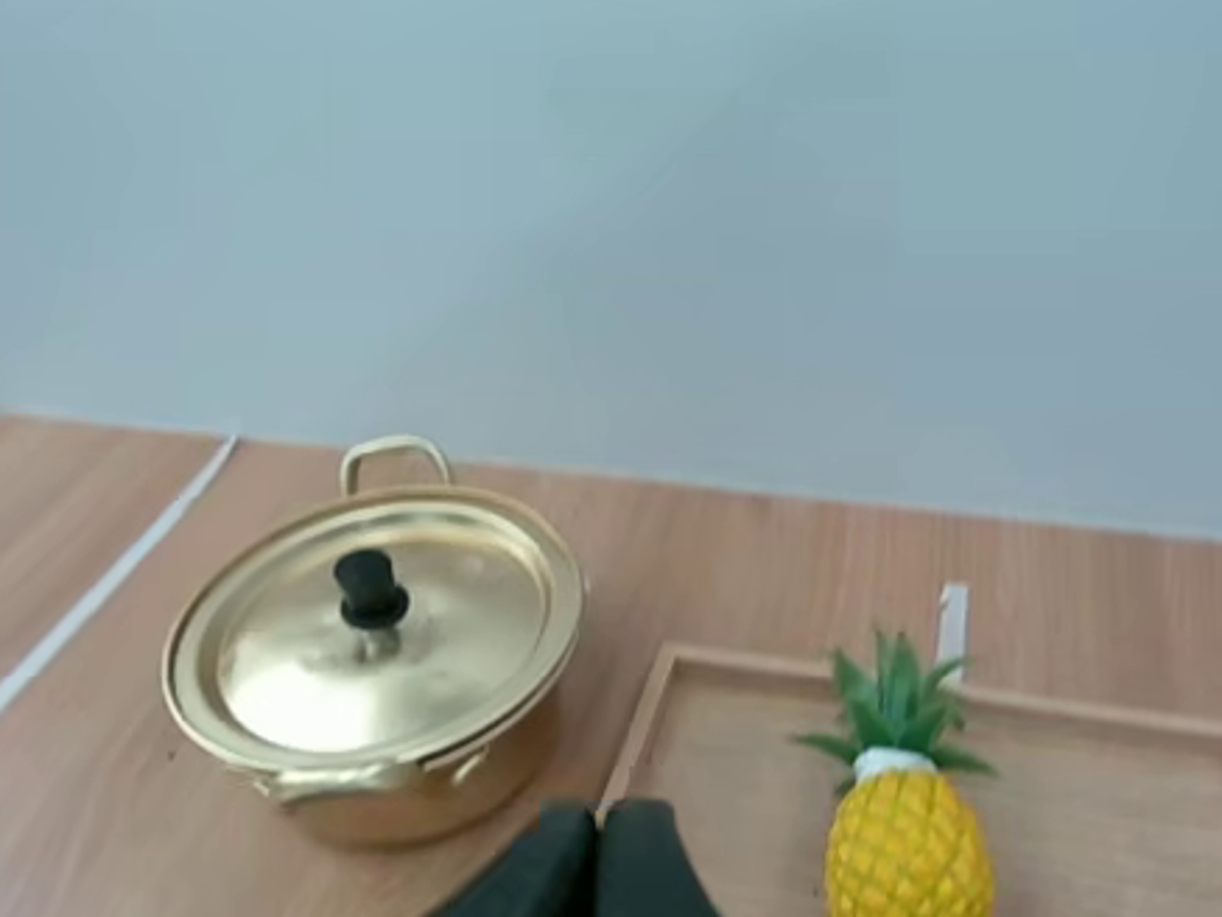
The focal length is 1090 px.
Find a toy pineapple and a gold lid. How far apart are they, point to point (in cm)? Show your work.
Toy pineapple: pixel (907, 870), depth ≈ 34.1 cm
Gold lid: pixel (378, 633), depth ≈ 39.8 cm
Offset across the image ≈ 19.8 cm
Depth offset = 39.8 - 34.1 = 5.7 cm
Total distance = √(offset across the image² + depth offset²) = √(19.8² + 5.7²) = 20.6 cm
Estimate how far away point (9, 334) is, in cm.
70.0
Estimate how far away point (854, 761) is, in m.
0.400
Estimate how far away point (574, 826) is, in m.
0.108
